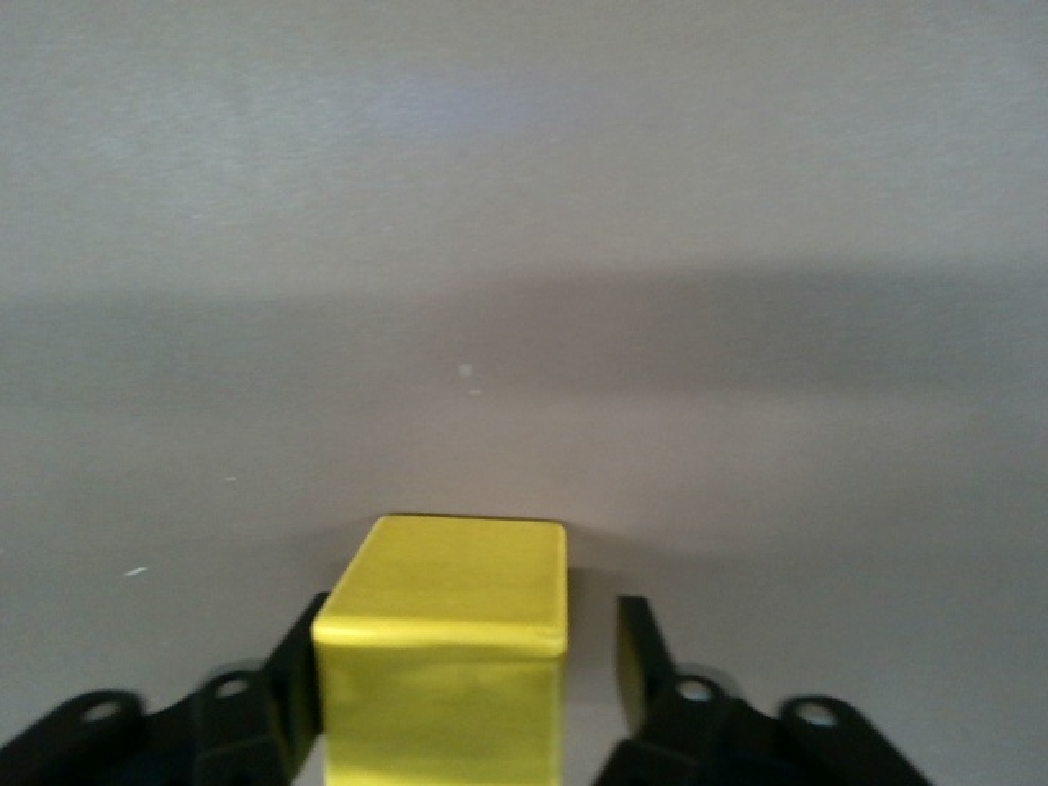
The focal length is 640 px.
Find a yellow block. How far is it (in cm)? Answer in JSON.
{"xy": [442, 629], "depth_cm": 12.3}
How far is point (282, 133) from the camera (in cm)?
14.7
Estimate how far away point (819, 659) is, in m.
0.177
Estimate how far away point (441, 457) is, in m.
0.166
